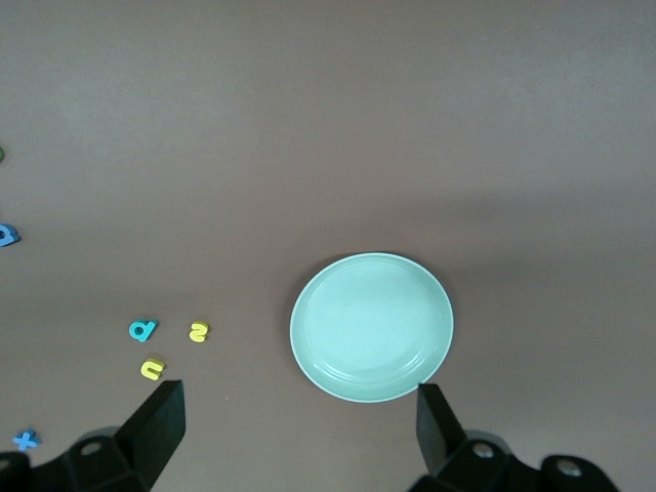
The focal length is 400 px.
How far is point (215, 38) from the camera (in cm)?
41.5
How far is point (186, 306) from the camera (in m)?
0.49
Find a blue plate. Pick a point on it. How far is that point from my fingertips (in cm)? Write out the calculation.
Where the fingertips would meet: pixel (304, 392), depth ≈ 16.4 cm
Blue plate: pixel (372, 327), depth ≈ 49.9 cm
Forward = object depth - fingertip depth = 49.9 - 16.4 = 33.5 cm
Right of the fingertips ≈ 6.4 cm
Down from the fingertips ≈ 4.1 cm
Straight-line distance = √(forward² + right² + down²) = √(33.5² + 6.4² + 4.1²) = 34.4 cm
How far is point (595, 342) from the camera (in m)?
0.52
